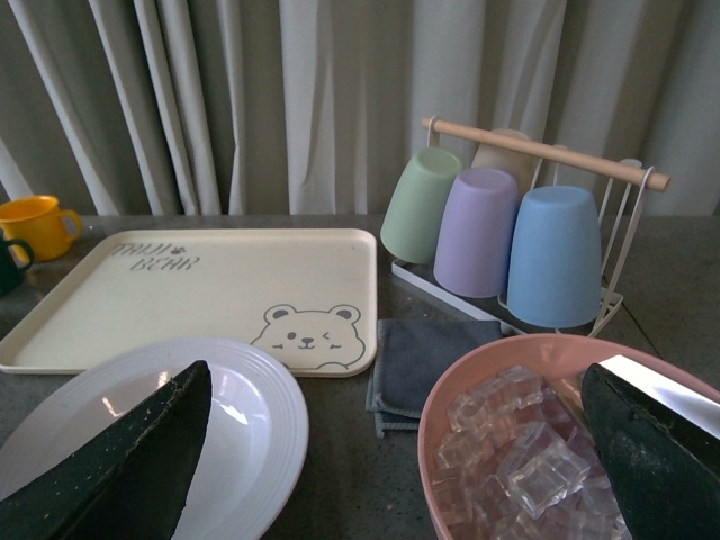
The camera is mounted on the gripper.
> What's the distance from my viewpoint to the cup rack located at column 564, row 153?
40.8 cm
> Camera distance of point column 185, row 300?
51.2 cm
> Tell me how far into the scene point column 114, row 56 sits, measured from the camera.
55.7 cm
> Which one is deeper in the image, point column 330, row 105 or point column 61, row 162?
Point column 61, row 162
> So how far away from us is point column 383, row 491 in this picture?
31.6 cm
